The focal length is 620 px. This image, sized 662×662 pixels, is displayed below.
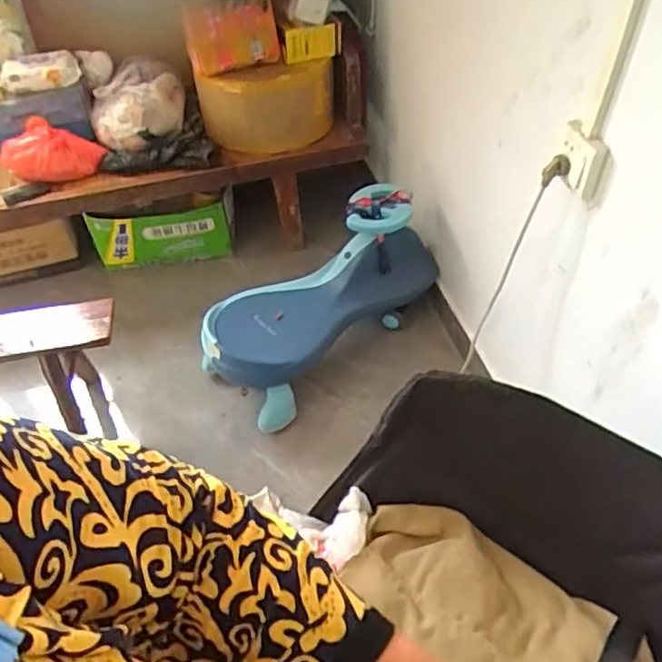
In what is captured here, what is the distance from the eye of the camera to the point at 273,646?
0.340 metres

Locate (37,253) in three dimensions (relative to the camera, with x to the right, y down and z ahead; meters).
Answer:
(-0.886, -0.234, 1.865)

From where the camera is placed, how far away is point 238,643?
343 millimetres

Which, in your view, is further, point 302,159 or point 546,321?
point 302,159

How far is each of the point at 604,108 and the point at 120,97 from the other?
1242 millimetres

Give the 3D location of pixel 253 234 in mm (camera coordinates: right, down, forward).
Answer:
(-243, -304, 1951)

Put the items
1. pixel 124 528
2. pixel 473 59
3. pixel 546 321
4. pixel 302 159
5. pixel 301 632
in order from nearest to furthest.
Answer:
1. pixel 124 528
2. pixel 301 632
3. pixel 546 321
4. pixel 473 59
5. pixel 302 159

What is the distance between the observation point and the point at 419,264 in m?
1.652

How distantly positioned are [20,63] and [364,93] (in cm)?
94.1

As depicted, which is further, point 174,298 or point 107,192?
point 174,298

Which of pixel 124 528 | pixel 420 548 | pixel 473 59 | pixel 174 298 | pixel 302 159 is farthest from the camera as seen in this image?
pixel 174 298

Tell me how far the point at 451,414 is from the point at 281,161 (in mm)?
1069

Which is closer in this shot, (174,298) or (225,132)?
(225,132)

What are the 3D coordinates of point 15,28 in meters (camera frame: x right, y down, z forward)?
(-0.861, -0.826, 1.664)

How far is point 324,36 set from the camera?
5.528ft

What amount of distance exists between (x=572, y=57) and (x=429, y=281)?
762mm

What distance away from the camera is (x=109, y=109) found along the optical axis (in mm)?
1665

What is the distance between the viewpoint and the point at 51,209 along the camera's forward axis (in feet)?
5.547

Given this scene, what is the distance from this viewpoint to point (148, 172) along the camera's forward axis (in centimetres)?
165.6

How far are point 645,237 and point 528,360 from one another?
1.504 ft

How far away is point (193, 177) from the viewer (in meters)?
1.691

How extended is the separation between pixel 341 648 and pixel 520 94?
1.024 m

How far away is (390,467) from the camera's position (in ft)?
3.365
